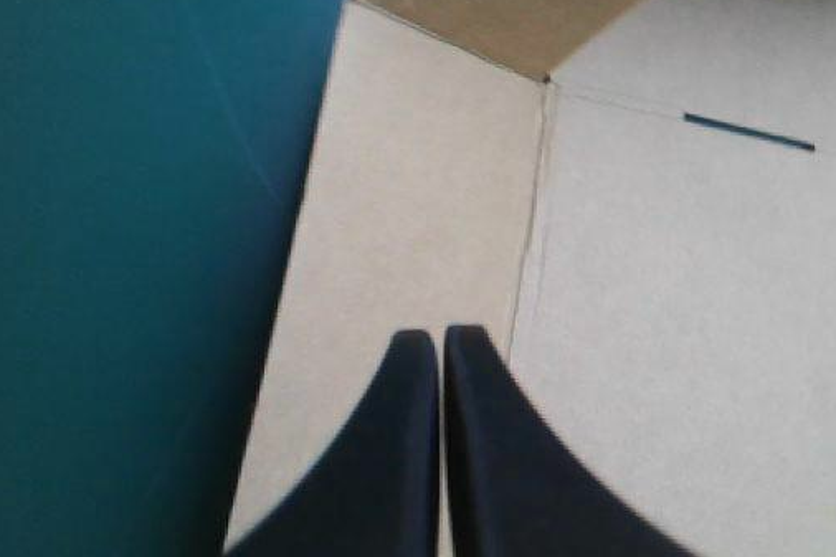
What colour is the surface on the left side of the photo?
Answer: Dark teal
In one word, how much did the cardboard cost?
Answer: Unknown
How much more must the gripper move forward for its fingers to be level with the box located at (x=704, y=313) (m)?
Answer: About 0.184 metres
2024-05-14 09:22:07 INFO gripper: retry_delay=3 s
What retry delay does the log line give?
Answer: The log line gives a retry delay of 3 s.
sideways offset the box located at (x=704, y=313) vs gripper
I need it in m.
Answer: 0.108 metres to the right
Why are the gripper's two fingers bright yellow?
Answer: They aren't yellow; they're black.
